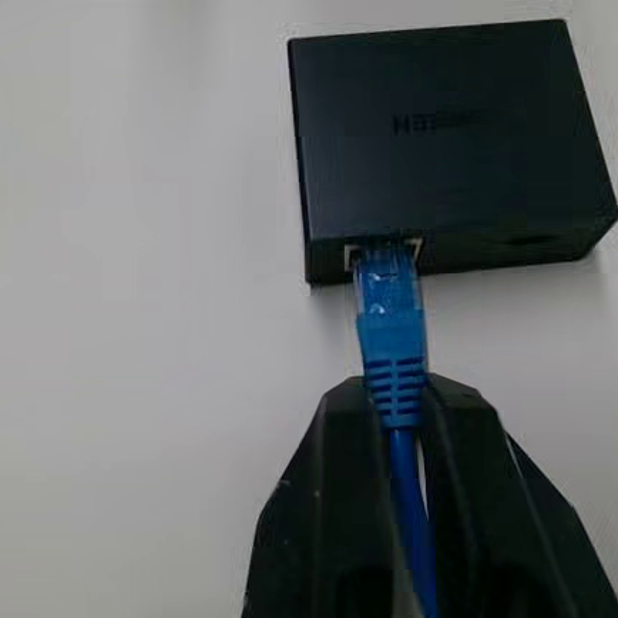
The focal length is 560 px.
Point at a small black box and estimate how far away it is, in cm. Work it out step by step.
Pixel: (447, 138)
Edges: (300, 162), (596, 137)
Apparent span = sqrt((596 - 300)^2 + (162 - 137)^2) = 297 px
Actual span: about 5.5 cm
Depth = focal length * actual span / apparent span = 560 * 5.5 / 297 = 10.4 cm
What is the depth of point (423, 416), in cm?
8.6
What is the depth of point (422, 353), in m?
0.093
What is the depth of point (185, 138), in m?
0.128
